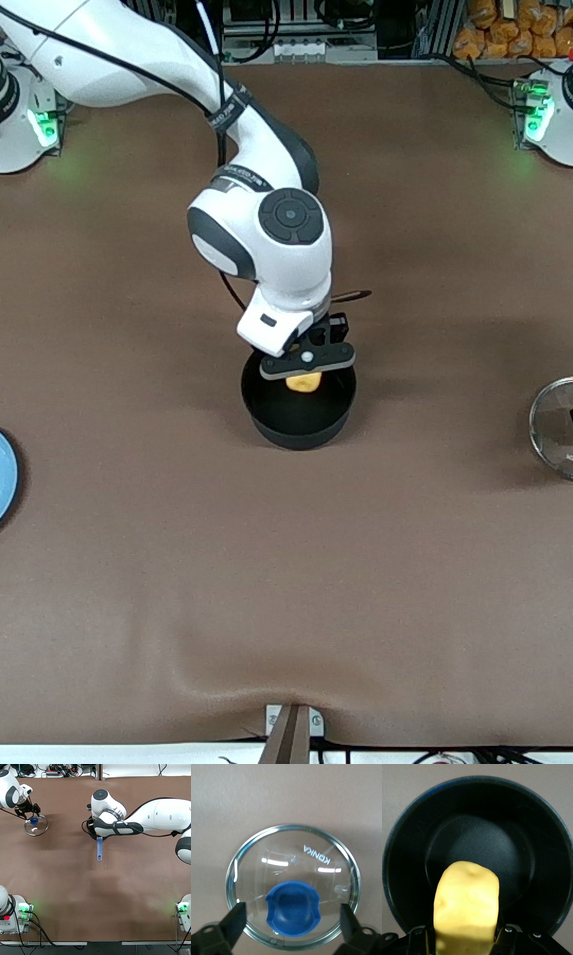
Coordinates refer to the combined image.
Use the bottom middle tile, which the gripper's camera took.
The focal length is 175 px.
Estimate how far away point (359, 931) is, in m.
0.109
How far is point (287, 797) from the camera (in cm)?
21.0
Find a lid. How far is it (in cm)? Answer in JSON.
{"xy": [293, 856], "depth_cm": 22.2}
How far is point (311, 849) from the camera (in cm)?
22.2
